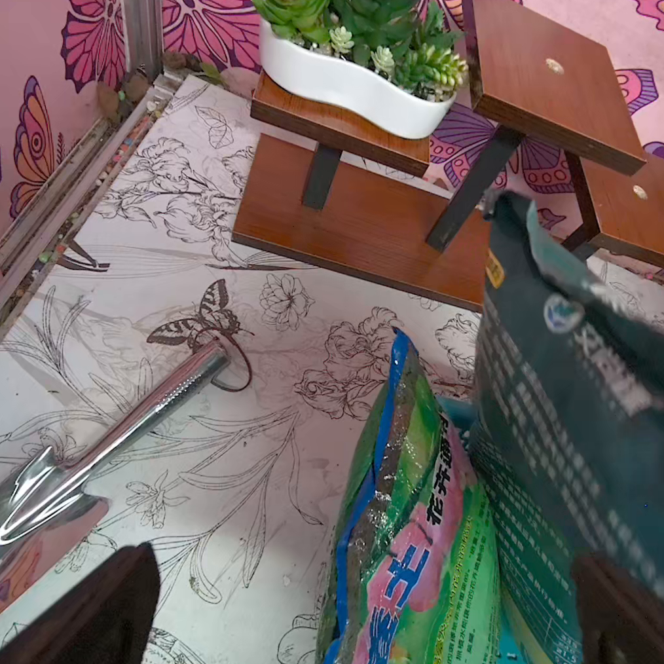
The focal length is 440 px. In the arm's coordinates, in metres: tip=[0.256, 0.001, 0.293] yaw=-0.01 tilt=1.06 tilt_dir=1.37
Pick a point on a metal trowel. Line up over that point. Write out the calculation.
Metal trowel: at (38, 513)
Where the gripper would land: (243, 605)
Gap right in the picture ≈ -0.142 m
Gap up in the picture ≈ 0.050 m
Picture right, in the arm's axes = (cos(yaw), sin(yaw)) = (cos(-0.01), sin(-0.01)) = (1.000, -0.010)
Picture up, in the arm's axes = (-sin(yaw), cos(yaw)) = (0.010, 1.000)
Move = gap right × picture right + gap up × picture up = -0.142 × (1.000, -0.010) + 0.050 × (0.010, 1.000) = (-0.141, 0.051) m
Target = tip + move = (0.256, 0.001) + (-0.141, 0.051) = (0.115, 0.052) m
Distance to move = √((-0.141)² + 0.051²) = 0.150 m
Lined up to begin with (within 0.02 m)? 0.150 ≥ 0.02, so no
